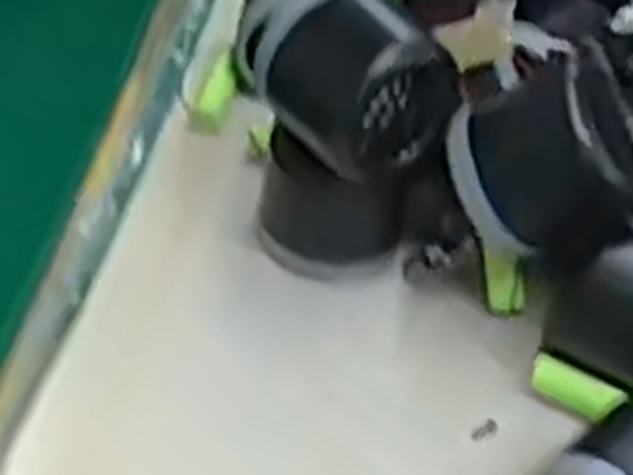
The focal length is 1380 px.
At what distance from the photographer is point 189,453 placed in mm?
490

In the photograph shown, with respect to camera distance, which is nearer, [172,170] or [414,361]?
[414,361]

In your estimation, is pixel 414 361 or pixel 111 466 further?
pixel 414 361

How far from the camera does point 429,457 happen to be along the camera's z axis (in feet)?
1.609

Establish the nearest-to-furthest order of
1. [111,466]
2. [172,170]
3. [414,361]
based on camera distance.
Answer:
[111,466]
[414,361]
[172,170]

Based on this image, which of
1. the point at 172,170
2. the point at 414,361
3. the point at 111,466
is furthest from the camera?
the point at 172,170

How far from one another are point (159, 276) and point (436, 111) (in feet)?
0.425

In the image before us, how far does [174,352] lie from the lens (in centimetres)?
52.6

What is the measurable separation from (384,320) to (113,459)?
12.3 centimetres

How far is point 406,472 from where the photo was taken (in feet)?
1.588

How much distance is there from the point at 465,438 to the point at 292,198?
12.0 cm

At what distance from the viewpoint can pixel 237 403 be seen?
0.509 metres

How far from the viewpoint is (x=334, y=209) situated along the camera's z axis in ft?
1.752

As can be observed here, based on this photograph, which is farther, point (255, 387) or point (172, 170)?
point (172, 170)

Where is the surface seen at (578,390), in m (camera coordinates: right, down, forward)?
(0.096, 0.056, 0.505)

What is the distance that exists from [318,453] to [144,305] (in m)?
0.095

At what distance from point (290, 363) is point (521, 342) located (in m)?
0.088

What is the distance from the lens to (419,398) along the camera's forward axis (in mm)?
516

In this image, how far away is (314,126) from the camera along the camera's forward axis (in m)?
0.496

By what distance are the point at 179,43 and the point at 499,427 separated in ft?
0.845

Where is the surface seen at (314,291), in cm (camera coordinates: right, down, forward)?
(-0.1, 2.1, 54.4)

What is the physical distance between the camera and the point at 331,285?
0.547 meters

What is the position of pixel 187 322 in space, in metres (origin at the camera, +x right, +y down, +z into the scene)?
(-0.050, 0.033, 0.535)
